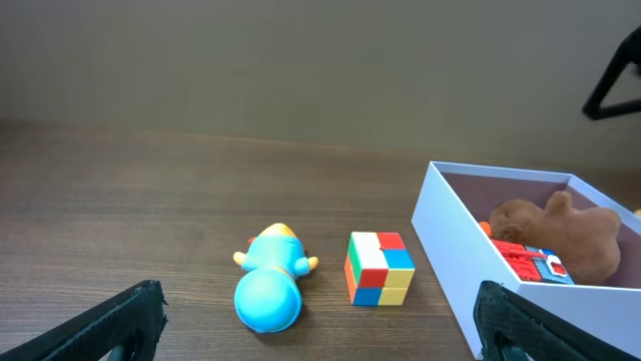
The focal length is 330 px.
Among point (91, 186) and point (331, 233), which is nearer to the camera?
point (331, 233)

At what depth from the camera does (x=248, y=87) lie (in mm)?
572

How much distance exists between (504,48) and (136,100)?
650 mm

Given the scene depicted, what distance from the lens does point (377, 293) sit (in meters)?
0.295

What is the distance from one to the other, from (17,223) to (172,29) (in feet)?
1.141

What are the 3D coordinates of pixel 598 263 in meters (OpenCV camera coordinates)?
(0.260, 0.077, 0.302)

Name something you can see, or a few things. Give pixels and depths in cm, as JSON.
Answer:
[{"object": "coloured cube", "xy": [380, 268], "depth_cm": 28.0}, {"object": "blue round toy", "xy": [268, 292], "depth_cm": 24.9}]

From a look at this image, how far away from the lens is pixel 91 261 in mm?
312

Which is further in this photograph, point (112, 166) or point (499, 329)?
point (112, 166)

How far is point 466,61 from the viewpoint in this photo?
567 mm

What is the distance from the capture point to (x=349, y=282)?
0.316 meters

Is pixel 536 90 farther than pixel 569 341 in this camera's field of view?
Yes

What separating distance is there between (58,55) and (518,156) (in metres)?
0.866

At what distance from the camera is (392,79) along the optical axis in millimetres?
577

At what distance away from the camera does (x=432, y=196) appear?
371mm

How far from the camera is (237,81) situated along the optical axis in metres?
0.565

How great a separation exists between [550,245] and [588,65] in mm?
453

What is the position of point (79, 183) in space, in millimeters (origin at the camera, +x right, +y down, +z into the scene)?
(-319, 2, 424)
